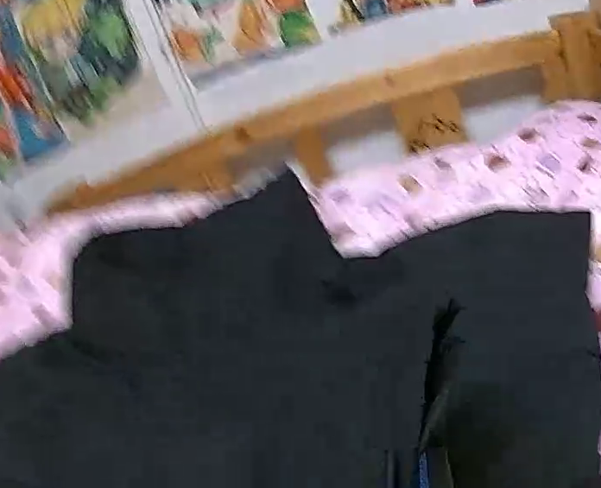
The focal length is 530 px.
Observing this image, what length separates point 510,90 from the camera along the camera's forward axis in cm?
85.2

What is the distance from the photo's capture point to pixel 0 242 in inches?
21.74

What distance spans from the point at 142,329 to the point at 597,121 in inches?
15.11

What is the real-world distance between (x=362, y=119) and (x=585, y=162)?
0.612 m

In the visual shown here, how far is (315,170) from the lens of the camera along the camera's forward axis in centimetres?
95.9

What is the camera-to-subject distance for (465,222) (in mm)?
291

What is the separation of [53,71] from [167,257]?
0.800 metres

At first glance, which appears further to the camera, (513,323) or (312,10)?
(312,10)

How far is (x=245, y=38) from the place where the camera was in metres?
0.911

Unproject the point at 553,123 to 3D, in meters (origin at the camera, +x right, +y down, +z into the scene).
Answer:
(0.202, -0.105, 0.397)

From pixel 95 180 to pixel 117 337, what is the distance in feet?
2.654

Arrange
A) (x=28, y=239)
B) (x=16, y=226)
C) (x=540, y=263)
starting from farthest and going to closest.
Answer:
(x=16, y=226), (x=28, y=239), (x=540, y=263)

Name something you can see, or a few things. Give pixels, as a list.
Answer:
- jacket [236,402]

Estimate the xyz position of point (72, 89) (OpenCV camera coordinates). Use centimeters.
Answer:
(-47.3, -32.5, 99.3)

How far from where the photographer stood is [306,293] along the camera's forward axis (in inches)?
12.97

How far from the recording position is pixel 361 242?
388mm

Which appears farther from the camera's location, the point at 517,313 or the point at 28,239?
the point at 28,239

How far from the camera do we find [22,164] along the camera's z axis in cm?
108.9
